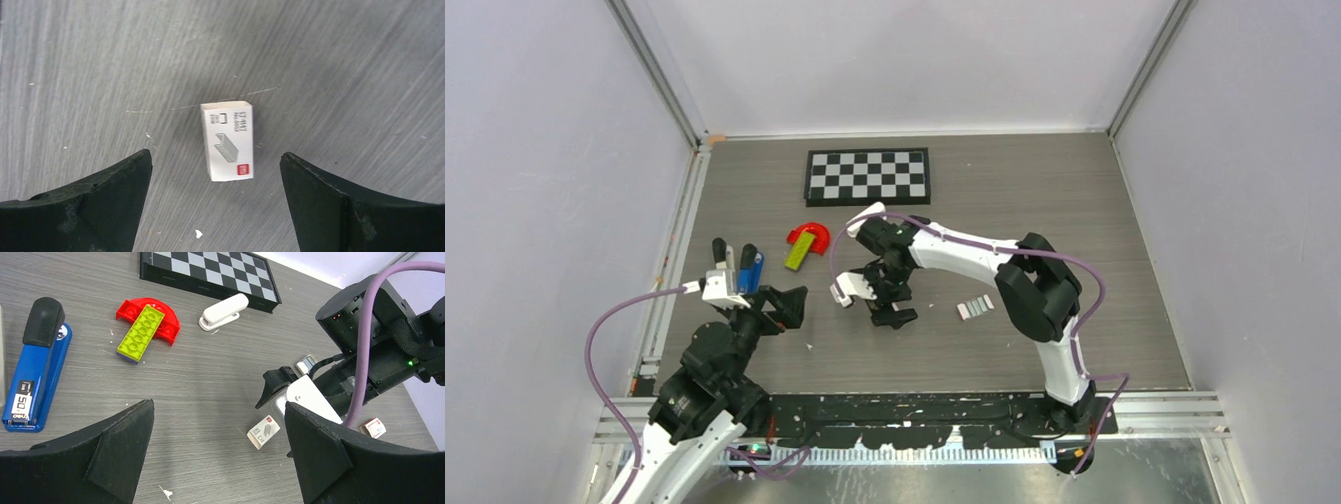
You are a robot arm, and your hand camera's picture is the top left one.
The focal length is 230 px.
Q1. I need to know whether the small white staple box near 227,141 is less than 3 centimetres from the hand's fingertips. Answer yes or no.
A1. yes

